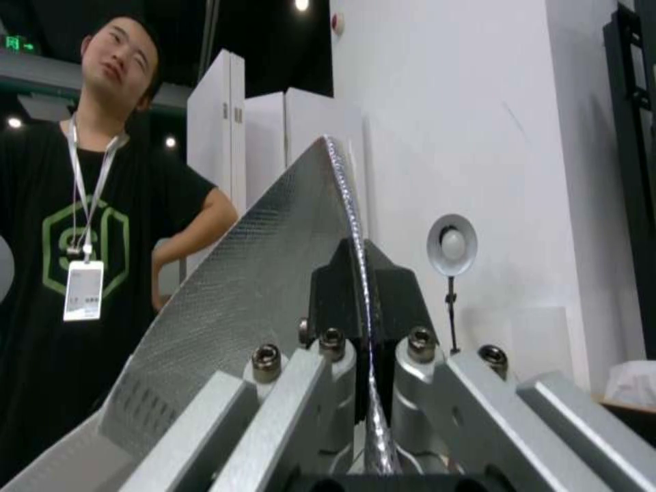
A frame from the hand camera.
Q1. depth of the surface at column 112, row 240
[metres] Tell me briefly.
A1. 0.849 m from the camera.

Q2. How far away from the viewer does the surface at column 236, row 159 sit in metres? Tell me briefly.
A2. The surface at column 236, row 159 sits about 1.255 m away.

Q3. what is distance of the surface at column 458, row 139 to the camera
[metres] Tell me briefly.
A3. Somewhere near 1.175 m.

Q4. What's the depth of the surface at column 503, row 188 in this frame in metres? Tell me briefly.
A4. 1.010 m, roughly.

Q5. the depth at the surface at column 269, row 20 in metres? Tell me briefly.
A5. The depth is 4.012 m.

